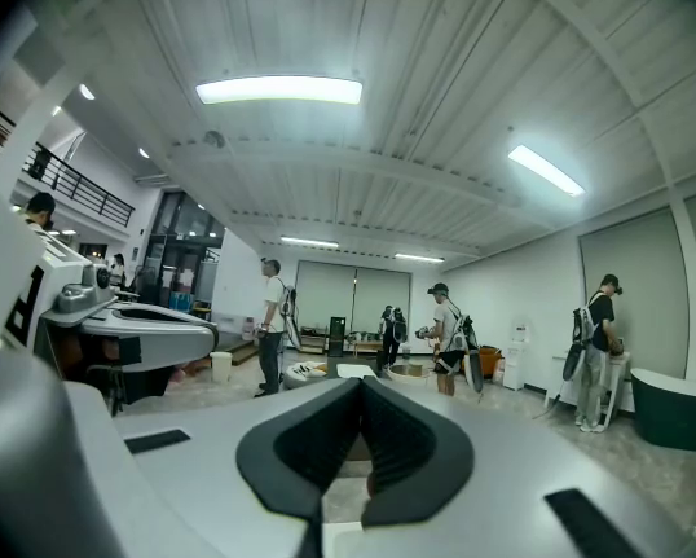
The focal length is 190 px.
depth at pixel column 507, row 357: 2.81 meters
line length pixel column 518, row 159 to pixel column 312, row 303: 5.42 meters
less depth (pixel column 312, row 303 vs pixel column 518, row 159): Pixel column 518, row 159
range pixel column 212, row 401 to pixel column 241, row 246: 4.77 meters
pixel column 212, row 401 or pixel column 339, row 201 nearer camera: Pixel column 212, row 401
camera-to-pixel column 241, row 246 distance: 5.65 meters
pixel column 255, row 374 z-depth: 3.06 meters
